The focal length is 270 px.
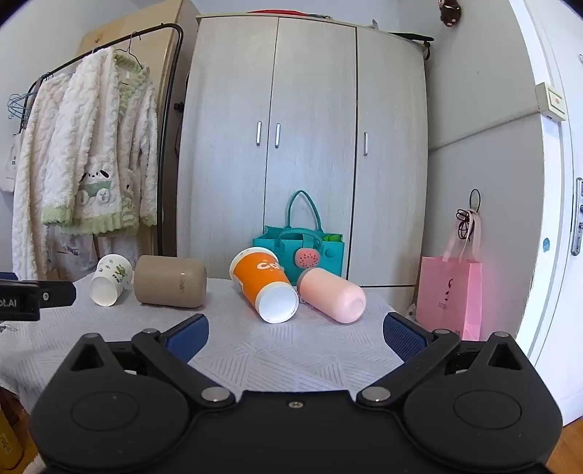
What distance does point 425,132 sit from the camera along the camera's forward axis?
1028mm

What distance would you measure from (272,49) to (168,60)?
520 millimetres

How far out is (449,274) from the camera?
803 mm

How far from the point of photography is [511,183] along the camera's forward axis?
0.573m

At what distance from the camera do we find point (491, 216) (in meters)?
0.680

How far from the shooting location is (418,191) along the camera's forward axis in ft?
3.539

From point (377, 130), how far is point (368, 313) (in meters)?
0.874

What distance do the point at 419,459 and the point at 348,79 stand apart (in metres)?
1.214

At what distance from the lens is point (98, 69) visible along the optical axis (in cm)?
52.1

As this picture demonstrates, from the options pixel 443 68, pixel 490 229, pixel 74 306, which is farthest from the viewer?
pixel 443 68

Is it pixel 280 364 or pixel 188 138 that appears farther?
pixel 188 138

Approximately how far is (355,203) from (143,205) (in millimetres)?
835

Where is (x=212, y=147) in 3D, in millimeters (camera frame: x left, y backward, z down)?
(313, -963, -411)

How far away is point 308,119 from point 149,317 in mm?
925

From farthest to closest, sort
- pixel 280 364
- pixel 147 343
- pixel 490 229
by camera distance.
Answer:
1. pixel 490 229
2. pixel 280 364
3. pixel 147 343

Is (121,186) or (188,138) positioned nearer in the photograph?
(121,186)

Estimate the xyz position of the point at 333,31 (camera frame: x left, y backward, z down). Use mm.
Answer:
(-178, -893, -989)

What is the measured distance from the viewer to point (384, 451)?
1.53 inches

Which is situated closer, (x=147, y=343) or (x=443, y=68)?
(x=147, y=343)

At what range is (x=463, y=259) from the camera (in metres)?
0.772

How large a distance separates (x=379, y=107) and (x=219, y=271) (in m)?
0.959

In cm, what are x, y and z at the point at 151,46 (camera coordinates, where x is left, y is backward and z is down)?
(67.6, -86.8, -98.6)

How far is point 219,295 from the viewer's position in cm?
45.5
